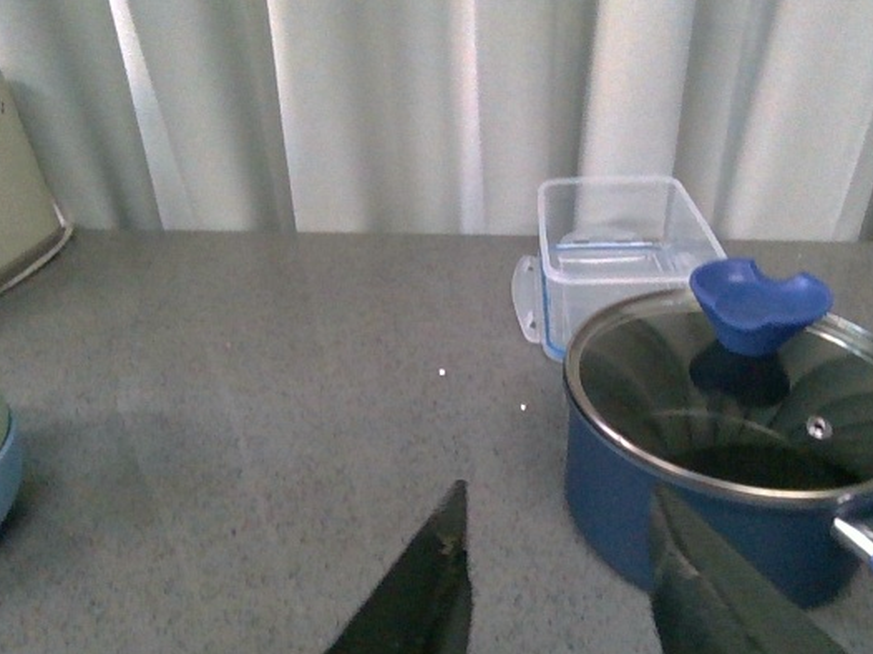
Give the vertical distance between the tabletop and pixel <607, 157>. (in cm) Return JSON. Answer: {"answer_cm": 9.2}
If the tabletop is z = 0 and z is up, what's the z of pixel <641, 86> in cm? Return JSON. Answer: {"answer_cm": 15.9}
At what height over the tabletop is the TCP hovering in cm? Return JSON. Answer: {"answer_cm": 20.3}
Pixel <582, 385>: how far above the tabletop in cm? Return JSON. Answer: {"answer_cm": 9.2}
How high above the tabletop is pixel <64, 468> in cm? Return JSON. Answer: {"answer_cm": 0.0}
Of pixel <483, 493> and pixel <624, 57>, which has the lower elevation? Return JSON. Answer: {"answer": "pixel <483, 493>"}
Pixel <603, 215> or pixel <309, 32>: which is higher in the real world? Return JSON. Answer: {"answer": "pixel <309, 32>"}
